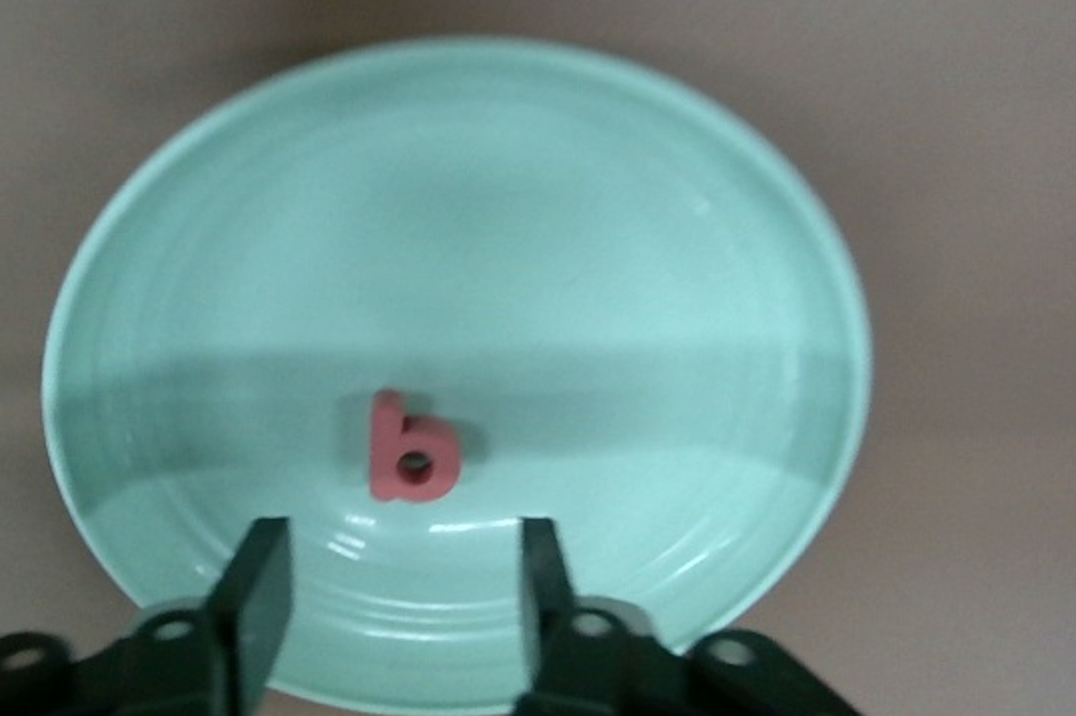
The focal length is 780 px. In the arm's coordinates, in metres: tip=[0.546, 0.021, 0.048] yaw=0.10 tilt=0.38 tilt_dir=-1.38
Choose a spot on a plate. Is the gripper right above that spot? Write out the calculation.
Plate: at (528, 236)
Going straight down, the gripper lands at: (405, 421)
Offset right in the picture ≈ 0.032 m
Offset up in the picture ≈ 0.050 m
Picture right, in the arm's axes = (cos(yaw), sin(yaw)) = (cos(0.10), sin(0.10)) = (0.995, 0.100)
Picture up, in the arm's axes = (-sin(yaw), cos(yaw)) = (-0.100, 0.995)
Move = offset right * picture right + offset up * picture up = 0.032 * (0.995, 0.100) + 0.050 * (-0.100, 0.995) = (0.027, 0.053) m
Target = tip + move = (0.546, 0.021) + (0.027, 0.053) = (0.573, 0.074) m
Length of the move = sqrt(0.027^2 + 0.053^2) = 0.059 m
Lined up (within 0.02 m)? 0.059 >= 0.02, so no
